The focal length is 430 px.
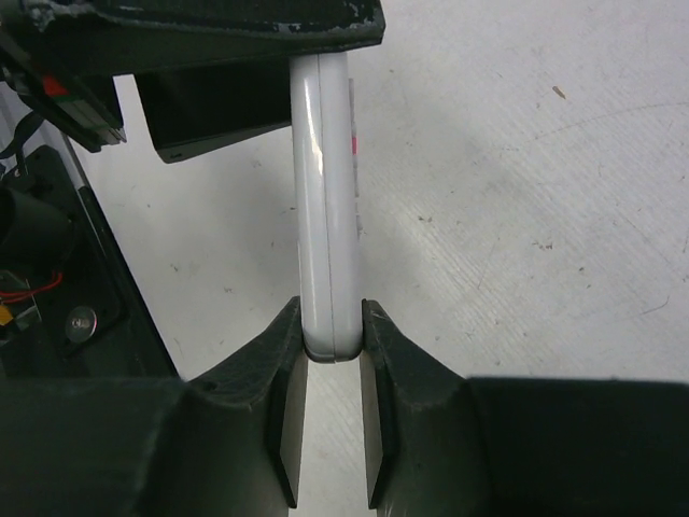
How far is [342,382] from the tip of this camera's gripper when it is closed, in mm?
151

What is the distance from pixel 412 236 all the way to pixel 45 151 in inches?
13.90

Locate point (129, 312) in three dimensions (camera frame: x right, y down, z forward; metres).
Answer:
(-0.170, 0.045, 0.338)

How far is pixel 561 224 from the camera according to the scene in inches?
10.80

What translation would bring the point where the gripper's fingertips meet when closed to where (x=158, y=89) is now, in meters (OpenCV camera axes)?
(-0.068, -0.083, 0.013)

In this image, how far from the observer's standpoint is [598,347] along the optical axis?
0.252 meters

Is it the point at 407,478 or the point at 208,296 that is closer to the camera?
the point at 407,478

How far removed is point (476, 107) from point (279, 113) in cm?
19.3

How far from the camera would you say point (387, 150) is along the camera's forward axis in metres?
0.318

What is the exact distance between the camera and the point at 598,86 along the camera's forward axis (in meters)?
0.290

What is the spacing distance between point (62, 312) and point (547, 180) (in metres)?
0.386

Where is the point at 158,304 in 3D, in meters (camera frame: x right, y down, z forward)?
(-0.146, 0.038, 0.336)

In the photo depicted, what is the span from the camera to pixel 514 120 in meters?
0.299

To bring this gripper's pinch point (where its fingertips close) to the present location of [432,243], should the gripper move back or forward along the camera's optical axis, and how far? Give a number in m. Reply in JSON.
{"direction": "forward", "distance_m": 0.143}

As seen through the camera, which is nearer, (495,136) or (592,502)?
(592,502)

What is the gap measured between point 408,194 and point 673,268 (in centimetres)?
16.9

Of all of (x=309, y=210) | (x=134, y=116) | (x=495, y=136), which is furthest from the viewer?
(x=134, y=116)

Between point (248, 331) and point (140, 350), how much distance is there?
0.091 metres

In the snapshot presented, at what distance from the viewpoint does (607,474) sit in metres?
0.030

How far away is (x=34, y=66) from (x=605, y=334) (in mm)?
293

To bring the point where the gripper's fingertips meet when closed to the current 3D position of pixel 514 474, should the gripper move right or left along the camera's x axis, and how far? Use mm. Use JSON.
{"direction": "right", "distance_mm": 16}

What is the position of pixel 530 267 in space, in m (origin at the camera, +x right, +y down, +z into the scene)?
(0.121, 0.007, 0.273)

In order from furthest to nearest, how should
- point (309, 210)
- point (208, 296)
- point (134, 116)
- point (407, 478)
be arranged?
point (134, 116), point (208, 296), point (309, 210), point (407, 478)

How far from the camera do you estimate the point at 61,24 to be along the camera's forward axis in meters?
0.085

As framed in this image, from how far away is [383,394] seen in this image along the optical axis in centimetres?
8.6

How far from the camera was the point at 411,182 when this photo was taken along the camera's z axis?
307 mm

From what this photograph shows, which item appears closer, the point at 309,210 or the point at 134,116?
the point at 309,210
